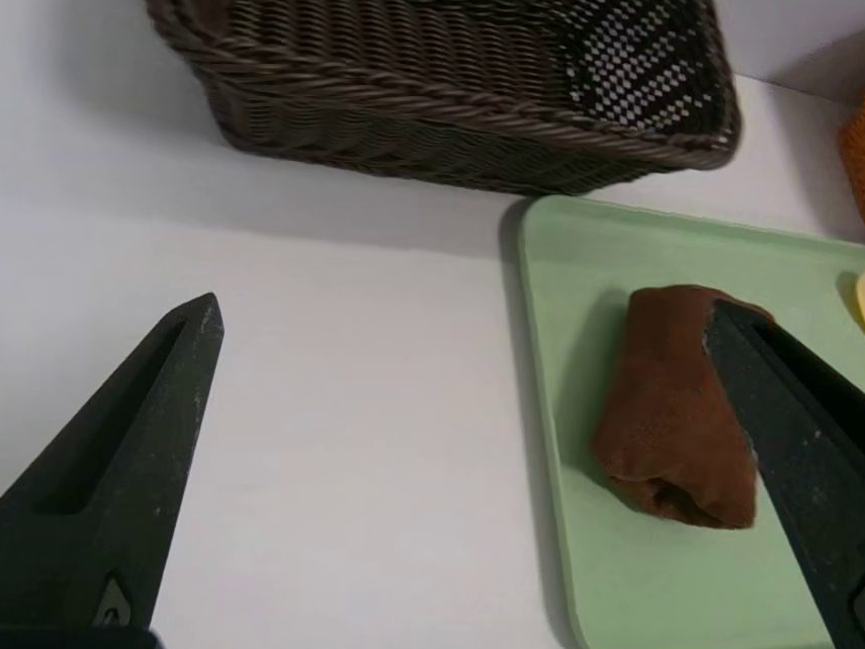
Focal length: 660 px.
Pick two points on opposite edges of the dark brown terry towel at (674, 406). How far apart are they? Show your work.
Physical size ~ 12.2 cm
Endpoints: (674, 287), (674, 518)
Size in pixels = 518 - 287 = 231 px
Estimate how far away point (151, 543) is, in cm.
8.8
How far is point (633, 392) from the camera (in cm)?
32.1
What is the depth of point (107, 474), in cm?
7.9
